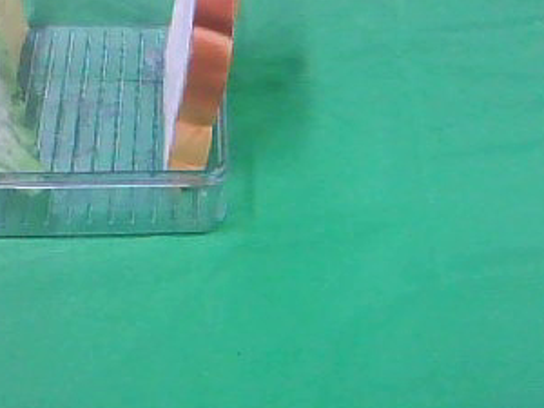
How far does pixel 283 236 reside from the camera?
455 millimetres

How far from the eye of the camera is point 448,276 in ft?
1.452

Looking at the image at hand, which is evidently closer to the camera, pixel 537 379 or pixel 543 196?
pixel 537 379

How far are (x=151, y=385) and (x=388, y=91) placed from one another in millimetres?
236

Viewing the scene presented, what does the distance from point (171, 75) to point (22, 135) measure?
0.084 m

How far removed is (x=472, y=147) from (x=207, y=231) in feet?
0.515

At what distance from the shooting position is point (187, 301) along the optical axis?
0.425m

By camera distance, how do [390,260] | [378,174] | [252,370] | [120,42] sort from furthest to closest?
[120,42] > [378,174] > [390,260] > [252,370]

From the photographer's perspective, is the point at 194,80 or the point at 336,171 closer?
the point at 194,80

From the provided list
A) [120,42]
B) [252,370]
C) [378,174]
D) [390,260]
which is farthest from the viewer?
[120,42]

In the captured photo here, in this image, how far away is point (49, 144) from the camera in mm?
492

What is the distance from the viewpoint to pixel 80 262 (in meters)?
0.437

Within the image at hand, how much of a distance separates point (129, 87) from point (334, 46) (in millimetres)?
128

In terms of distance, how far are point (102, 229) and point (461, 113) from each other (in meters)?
0.216

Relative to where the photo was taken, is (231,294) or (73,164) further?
(73,164)

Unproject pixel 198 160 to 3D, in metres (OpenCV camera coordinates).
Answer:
(-0.037, -0.022, 0.453)

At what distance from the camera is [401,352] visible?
411mm

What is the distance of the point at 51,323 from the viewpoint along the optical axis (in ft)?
1.352

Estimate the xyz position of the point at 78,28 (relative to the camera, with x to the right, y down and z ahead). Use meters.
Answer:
(-0.119, -0.108, 0.562)

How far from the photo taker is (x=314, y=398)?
393 millimetres

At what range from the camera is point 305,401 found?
1.283 feet

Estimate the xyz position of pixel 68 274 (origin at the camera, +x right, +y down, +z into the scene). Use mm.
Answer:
(-98, 34, 432)
